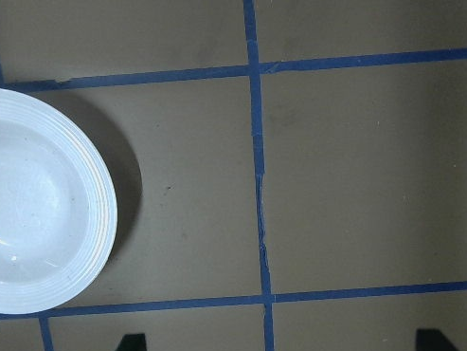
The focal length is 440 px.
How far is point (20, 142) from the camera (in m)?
0.418
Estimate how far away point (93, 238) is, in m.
0.425
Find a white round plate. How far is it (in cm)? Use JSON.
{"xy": [21, 213], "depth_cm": 44.0}
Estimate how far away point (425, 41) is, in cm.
41.0
